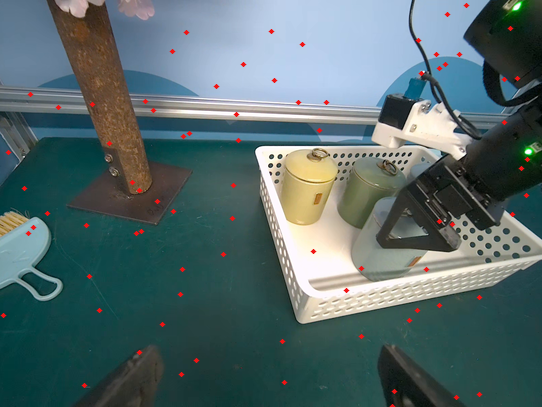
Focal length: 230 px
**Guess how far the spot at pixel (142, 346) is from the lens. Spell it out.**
Twenty-two centimetres

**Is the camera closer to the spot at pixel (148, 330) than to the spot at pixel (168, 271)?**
Yep

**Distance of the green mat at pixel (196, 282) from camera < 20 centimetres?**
Nope

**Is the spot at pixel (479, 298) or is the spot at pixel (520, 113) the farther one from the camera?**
The spot at pixel (479, 298)

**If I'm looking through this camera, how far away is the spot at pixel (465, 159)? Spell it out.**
Twenty-one centimetres

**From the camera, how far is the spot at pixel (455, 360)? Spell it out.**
Twenty-five centimetres

